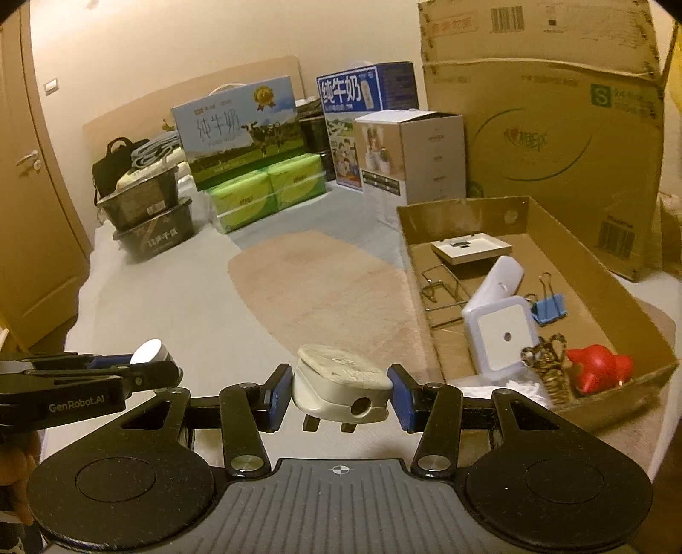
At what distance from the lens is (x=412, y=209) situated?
42.8 cm

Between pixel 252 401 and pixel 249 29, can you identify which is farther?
pixel 249 29

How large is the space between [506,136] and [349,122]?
1.116ft

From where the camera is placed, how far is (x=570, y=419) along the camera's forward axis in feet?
0.542

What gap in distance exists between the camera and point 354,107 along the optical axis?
56.5 centimetres

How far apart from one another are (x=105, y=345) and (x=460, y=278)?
53.2 cm

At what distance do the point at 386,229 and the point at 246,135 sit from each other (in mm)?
383

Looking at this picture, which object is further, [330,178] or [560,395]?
[330,178]

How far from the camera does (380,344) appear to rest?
323mm

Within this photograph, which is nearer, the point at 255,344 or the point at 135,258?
the point at 255,344

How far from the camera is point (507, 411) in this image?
7.4cm

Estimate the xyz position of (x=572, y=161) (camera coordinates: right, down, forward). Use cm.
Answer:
(30.9, -17.8, 31.4)

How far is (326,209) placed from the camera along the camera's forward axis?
637 millimetres

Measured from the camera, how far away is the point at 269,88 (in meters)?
0.588

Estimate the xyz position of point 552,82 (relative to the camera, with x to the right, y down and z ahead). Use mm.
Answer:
(275, -274, 274)

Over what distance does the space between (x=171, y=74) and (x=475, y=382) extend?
75.42 inches

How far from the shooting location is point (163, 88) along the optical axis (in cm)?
125.1

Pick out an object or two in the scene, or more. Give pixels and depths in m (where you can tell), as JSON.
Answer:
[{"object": "shallow cardboard tray", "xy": [477, 213], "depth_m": 0.426}, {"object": "brown door", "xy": [30, 171]}, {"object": "white three-pin plug adapter", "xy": [341, 390], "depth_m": 0.117}, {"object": "white cube-like box", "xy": [504, 330], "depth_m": 0.248}, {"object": "blue binder clip", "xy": [549, 309], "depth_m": 0.292}, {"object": "wire clip", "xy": [440, 290]}]
